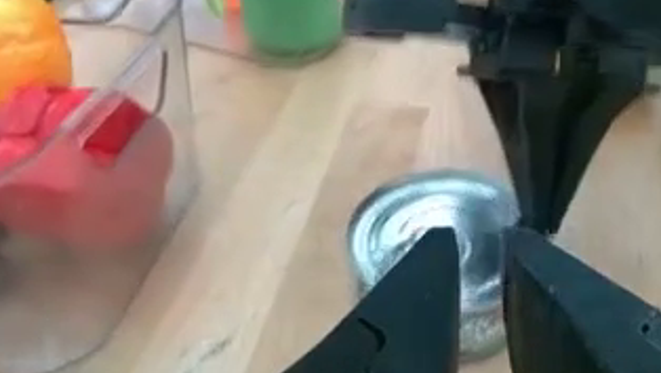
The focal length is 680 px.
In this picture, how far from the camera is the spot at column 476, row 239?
approx. 29.6cm
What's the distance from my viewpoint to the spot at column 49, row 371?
approx. 30.6cm
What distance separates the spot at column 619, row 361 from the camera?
approx. 6.3cm
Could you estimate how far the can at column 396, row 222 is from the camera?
approx. 31.2cm
